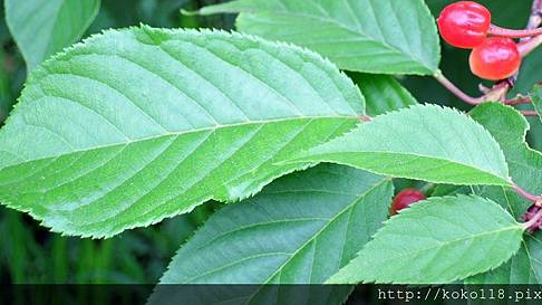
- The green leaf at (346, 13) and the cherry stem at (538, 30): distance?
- 3.0 inches
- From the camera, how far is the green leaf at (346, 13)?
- 13.0 inches
